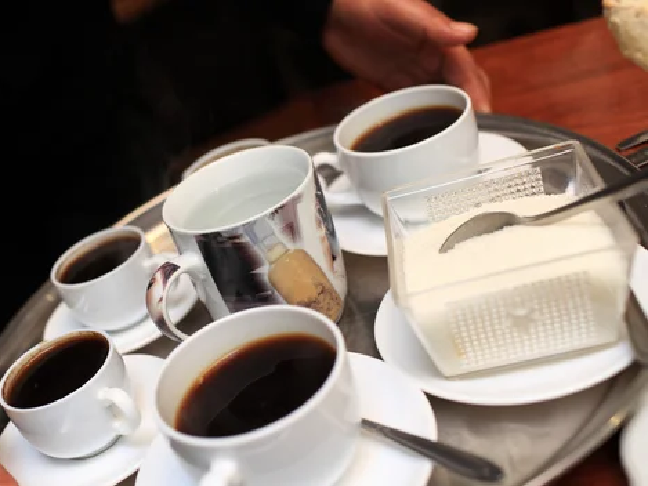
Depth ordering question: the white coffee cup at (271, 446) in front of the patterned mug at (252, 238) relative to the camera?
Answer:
yes
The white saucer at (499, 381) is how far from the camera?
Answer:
58.7 centimeters
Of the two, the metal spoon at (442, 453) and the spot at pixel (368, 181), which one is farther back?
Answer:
the spot at pixel (368, 181)
